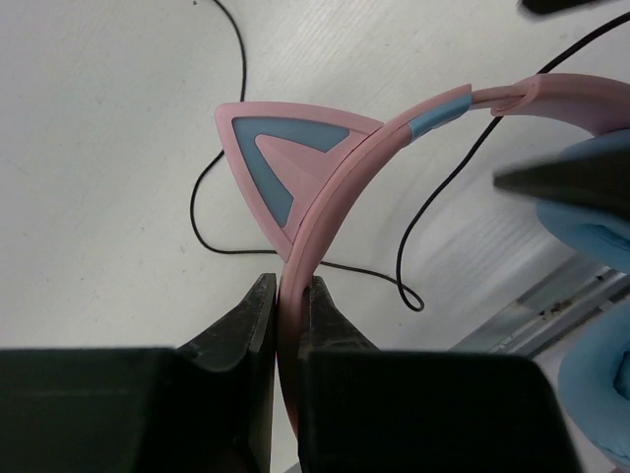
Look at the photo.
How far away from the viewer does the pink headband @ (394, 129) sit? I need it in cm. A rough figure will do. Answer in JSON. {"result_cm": 12}
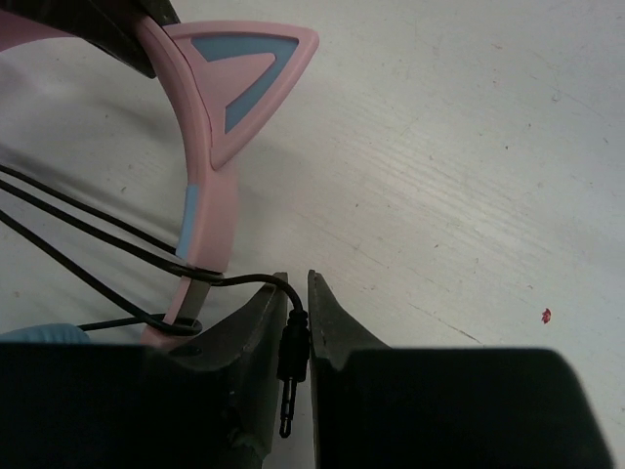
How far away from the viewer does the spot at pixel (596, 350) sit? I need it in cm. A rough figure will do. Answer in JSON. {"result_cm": 16}
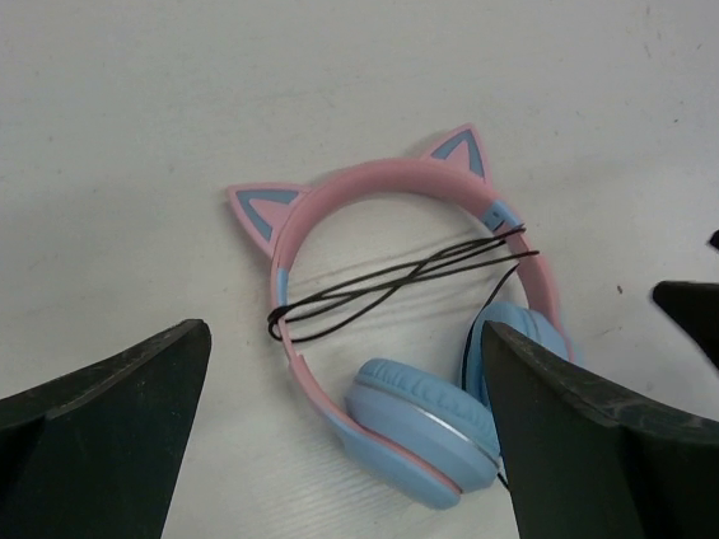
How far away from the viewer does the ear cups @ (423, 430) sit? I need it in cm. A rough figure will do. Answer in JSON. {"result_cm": 24}
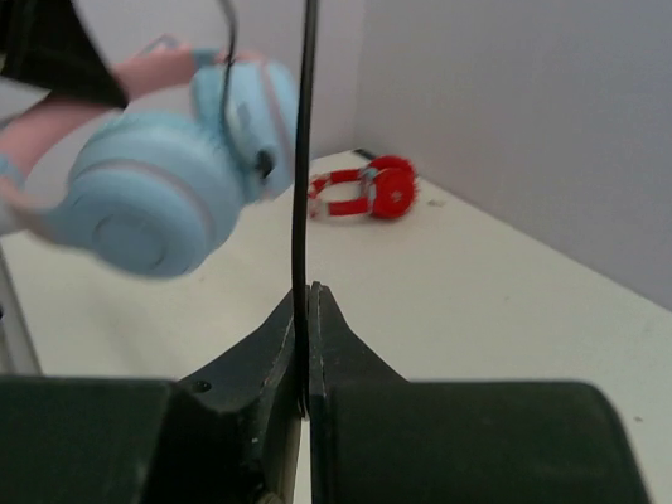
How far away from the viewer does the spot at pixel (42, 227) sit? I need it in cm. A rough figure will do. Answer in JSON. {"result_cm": 24}
